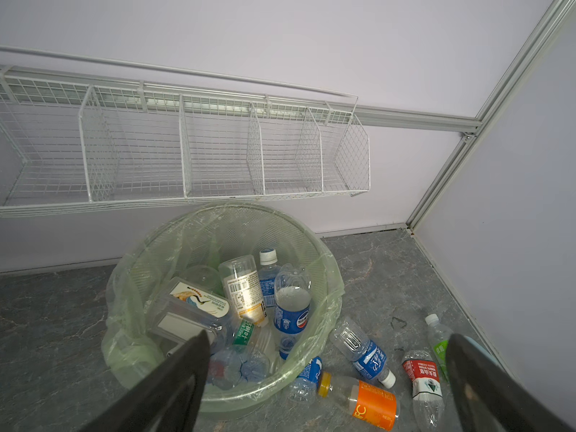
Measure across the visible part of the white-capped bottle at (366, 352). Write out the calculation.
Physical size: about 6.4 cm
Edges: (353, 365), (375, 344)
Size in pixels = sqrt((375 - 353)^2 + (365 - 344)^2) = 30 px
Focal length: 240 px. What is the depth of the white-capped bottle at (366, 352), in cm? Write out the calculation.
Distance from the camera = focal length * physical size / size in pixels = 240 * 6.4 / 30 = 51.2 cm
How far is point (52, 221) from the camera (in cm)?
48.3
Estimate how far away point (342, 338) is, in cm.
53.7
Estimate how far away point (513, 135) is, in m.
0.653
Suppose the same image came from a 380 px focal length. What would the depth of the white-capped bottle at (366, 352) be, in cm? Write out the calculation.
Distance from the camera = focal length * physical size / size in pixels = 380 * 6.4 / 30 = 81.1 cm
